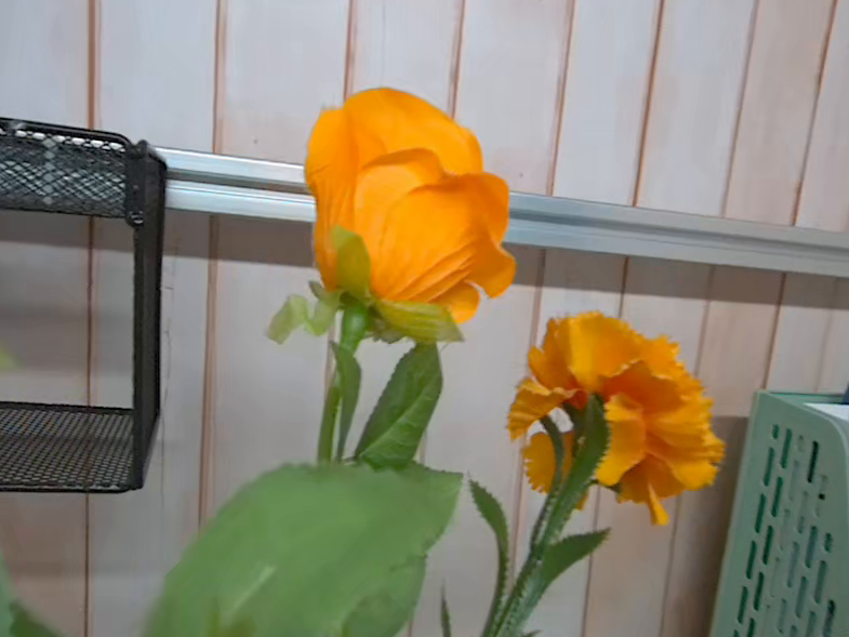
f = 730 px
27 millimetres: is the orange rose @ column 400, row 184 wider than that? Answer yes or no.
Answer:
yes
